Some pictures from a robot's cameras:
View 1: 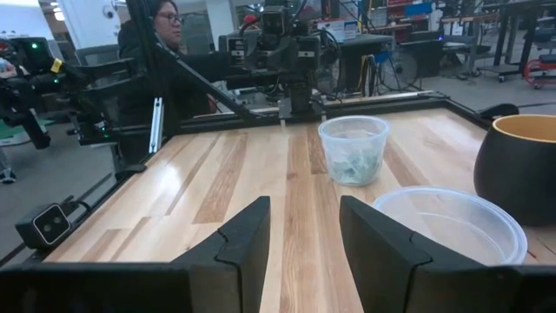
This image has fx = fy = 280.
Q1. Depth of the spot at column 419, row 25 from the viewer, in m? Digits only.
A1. 3.84

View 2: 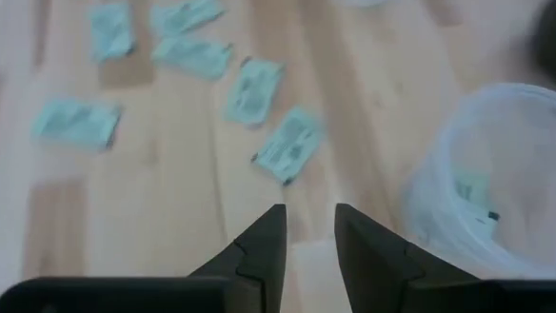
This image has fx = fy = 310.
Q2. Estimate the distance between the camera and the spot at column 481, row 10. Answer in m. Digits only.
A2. 0.31

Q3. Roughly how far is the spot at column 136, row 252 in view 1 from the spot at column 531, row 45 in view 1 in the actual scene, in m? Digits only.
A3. 5.09

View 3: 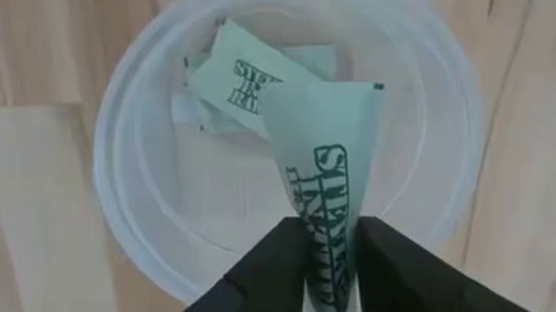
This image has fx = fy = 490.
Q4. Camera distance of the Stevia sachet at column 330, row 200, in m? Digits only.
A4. 0.10

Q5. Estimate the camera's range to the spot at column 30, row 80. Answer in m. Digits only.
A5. 0.20

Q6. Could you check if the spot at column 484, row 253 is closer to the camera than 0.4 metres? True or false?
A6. True

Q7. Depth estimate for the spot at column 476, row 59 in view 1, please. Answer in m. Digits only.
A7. 4.04

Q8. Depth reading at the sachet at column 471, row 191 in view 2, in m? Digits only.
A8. 0.22

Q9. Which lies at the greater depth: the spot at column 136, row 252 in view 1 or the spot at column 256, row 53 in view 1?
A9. spot at column 256, row 53 in view 1

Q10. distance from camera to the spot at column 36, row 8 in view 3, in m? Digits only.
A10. 0.19

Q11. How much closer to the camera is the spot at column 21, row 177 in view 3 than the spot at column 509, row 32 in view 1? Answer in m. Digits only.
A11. 3.47

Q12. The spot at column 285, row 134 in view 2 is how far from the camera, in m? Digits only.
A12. 0.25

